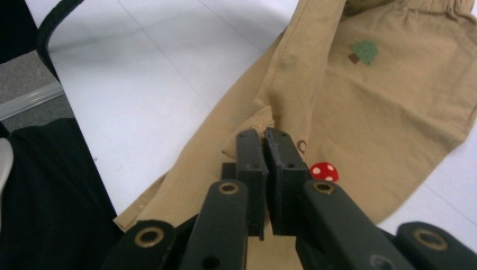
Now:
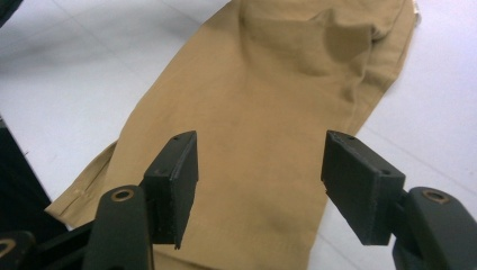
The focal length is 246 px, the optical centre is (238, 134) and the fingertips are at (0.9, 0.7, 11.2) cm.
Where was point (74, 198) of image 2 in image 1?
[138, 213]
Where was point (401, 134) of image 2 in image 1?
[465, 200]
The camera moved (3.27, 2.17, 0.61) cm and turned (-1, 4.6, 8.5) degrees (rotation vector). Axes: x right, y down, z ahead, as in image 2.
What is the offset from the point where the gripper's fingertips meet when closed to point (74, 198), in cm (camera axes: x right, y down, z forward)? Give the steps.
Match in image 1: (138, 213)
Lens distortion: small
With the camera's turn undone = (138, 213) rotated by (1, -4.6, -8.5) degrees = (128, 227)
Shift in x = 128 - 74 = 54 px
Pixels from centre = 128 - 238 = -110 px
Depth = (focal length × move right - pixels from centre × move ahead) / shift = (246 × 3.27 - (-110) × 0.61) / 54 = (804.42 - (-67.1)) / 54 = 871.52 / 54 = 16.1 cm
Right of the camera = (x - centre x) × depth / focal length = (74 - 238) × 16.1 / 246 = -10.7 cm
Down from the camera = (y - centre y) × depth / focal length = (198 - 134) × 16.1 / 246 = 4.2 cm
From the fingertips = (right, down, depth) - fingertips = (-10.7, 4.2, 16.1) - (0.9, 0.7, 11.2) = (-11.6, 3.5, 4.9) cm
Is that point where the fingertips would close? no
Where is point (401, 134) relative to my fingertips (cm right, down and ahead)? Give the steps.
Match in image 1: (465, 200)
Lens distortion: small
With the camera's turn undone = (465, 200) rotated by (1, -4.6, -8.5) degrees = (437, 161)
Shift in x = 437 - 401 = 36 px
Pixels from centre = 437 - 238 = 199 px
Depth = (focal length × move right - pixels from centre × move ahead) / shift = (246 × 3.27 - 199 × 0.61) / 36 = (804.42 - 121.39) / 36 = 683.03 / 36 = 19.0 cm
Right of the camera = (x - centre x) × depth / focal length = (401 - 238) × 19.0 / 246 = 12.6 cm
Down from the camera = (y - centre y) × depth / focal length = (134 - 134) × 19.0 / 246 = 0.0 cm
From the fingertips = (right, down, depth) - fingertips = (12.6, 0.0, 19.0) - (0.9, 0.7, 11.2) = (11.7, -0.7, 7.8) cm
Is that point where the fingertips would close? no
